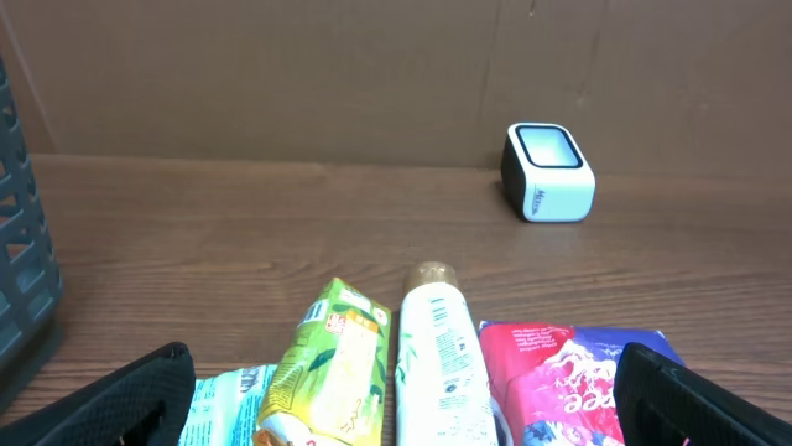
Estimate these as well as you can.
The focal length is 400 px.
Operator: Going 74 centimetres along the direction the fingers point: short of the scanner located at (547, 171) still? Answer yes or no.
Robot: no
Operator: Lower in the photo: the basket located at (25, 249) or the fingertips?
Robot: In the photo, the fingertips appear lower than the basket located at (25, 249).
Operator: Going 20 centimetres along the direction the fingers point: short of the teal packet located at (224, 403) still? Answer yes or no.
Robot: no
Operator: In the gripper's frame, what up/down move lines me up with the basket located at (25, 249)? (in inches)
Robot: The gripper should go 2.0 inches down.
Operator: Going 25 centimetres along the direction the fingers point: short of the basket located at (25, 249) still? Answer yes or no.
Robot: no
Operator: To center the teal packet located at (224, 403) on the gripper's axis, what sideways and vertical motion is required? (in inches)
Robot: Move 4.0 inches left and 5.0 inches down.
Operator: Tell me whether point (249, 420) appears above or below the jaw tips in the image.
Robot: Point (249, 420) appears below the jaw tips in the image.
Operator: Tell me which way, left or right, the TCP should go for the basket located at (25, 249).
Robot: Left for the basket located at (25, 249).
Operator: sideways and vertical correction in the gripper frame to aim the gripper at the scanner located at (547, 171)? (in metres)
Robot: You'd move 0.179 metres right and 0.083 metres down.
